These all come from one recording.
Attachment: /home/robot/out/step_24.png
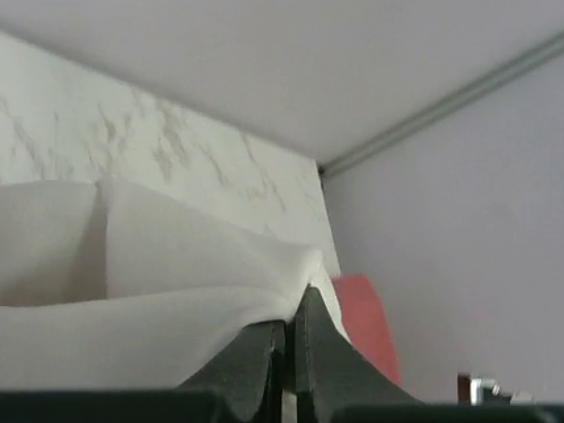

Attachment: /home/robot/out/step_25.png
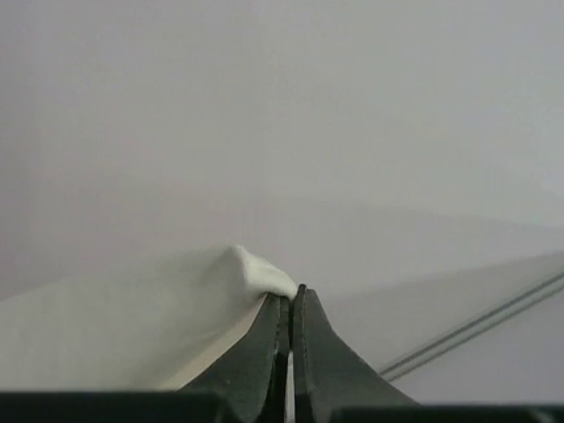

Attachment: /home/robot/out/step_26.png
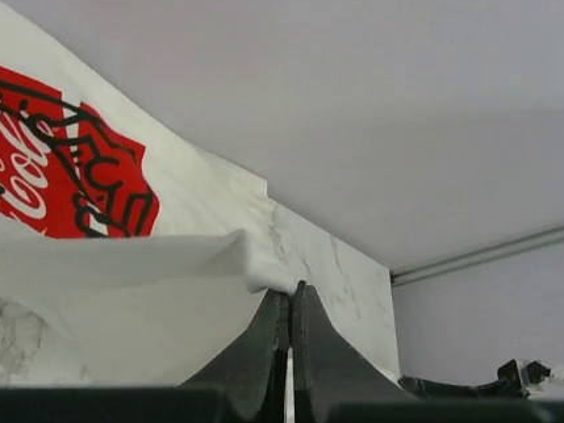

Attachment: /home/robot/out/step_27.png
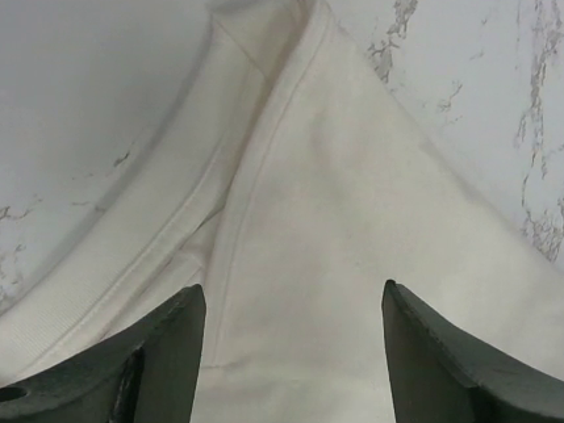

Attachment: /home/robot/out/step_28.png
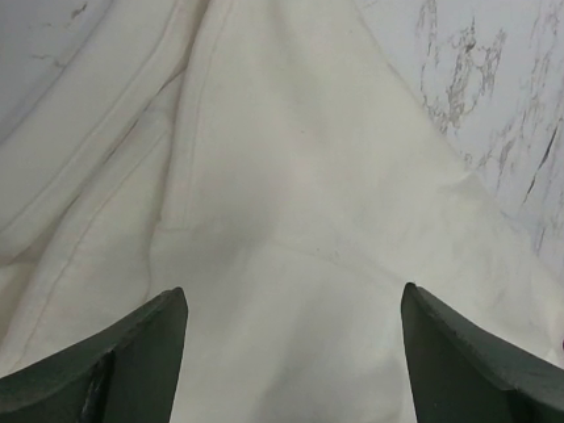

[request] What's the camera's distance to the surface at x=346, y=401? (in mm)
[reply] 302 mm
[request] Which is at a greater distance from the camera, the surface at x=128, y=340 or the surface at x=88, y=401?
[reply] the surface at x=128, y=340
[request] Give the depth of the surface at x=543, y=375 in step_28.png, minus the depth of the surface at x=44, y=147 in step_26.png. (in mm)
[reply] -425 mm
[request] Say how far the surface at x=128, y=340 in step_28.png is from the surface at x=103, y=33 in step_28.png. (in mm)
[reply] 120 mm
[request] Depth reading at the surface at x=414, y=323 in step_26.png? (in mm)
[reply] 1008 mm
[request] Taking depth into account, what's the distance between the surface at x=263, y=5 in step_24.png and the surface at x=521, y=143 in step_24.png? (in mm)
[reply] 469 mm
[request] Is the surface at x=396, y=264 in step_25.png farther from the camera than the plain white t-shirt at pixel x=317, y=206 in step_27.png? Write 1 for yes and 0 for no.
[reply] 1
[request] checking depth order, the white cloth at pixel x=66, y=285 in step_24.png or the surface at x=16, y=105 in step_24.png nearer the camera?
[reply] the white cloth at pixel x=66, y=285 in step_24.png
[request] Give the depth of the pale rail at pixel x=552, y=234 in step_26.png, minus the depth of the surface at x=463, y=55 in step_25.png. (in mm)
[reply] 352 mm
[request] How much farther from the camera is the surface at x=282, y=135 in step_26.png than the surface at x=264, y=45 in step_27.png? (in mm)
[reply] 465 mm
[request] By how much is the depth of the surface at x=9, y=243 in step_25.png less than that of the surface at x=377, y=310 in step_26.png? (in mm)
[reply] 334 mm
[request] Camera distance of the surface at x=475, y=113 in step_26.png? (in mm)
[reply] 624 mm
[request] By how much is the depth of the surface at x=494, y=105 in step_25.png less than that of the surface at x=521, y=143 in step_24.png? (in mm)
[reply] 228 mm
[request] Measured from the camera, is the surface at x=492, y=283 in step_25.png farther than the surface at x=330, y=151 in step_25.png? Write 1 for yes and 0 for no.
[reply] 1
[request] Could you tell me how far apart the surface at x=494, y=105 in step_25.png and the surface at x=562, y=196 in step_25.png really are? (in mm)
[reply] 255 mm
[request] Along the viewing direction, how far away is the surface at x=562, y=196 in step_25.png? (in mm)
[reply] 755 mm
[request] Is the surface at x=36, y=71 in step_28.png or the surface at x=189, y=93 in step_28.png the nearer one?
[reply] the surface at x=36, y=71 in step_28.png
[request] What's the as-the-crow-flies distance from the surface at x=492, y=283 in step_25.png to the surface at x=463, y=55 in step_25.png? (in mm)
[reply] 494 mm
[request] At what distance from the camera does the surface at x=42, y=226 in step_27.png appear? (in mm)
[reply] 175 mm
